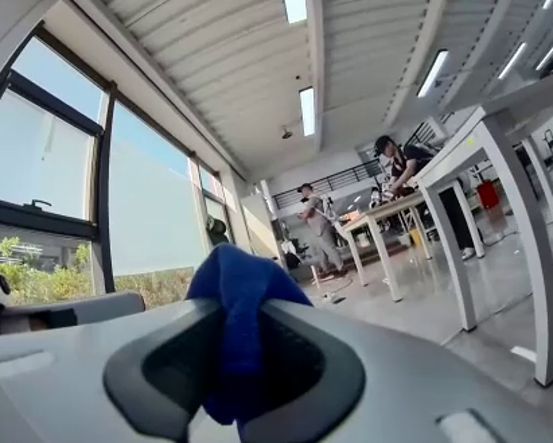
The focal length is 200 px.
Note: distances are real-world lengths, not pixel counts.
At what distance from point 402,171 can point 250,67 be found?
211.8 cm

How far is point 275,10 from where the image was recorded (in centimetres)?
143.4

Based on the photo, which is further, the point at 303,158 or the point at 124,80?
the point at 303,158

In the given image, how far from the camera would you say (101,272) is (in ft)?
3.140

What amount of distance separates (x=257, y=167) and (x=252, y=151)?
2.432 feet

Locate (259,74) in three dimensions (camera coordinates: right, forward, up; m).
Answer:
(-0.171, 2.223, 1.883)

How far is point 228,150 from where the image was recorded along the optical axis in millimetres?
3575

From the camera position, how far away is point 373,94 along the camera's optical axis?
3.303 metres

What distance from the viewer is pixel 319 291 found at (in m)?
2.745

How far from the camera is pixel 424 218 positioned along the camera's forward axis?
3.525 meters

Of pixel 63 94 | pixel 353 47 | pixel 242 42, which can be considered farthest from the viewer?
pixel 353 47

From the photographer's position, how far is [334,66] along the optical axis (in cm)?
243.6

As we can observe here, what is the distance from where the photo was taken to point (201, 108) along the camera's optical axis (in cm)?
244.2

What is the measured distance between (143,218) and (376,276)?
271.0 centimetres

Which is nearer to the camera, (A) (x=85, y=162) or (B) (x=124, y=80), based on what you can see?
(A) (x=85, y=162)

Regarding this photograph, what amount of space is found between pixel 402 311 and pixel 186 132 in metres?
3.042

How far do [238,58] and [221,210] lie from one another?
2377 mm

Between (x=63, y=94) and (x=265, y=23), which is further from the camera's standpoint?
(x=265, y=23)

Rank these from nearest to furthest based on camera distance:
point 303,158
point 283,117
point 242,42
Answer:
point 242,42, point 283,117, point 303,158

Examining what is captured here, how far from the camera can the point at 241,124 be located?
309.8 centimetres

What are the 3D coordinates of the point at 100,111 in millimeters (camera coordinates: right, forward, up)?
(-1517, 1206, 946)

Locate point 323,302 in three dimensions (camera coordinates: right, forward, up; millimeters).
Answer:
(516, 2162, -868)

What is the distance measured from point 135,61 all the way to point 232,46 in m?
1.050
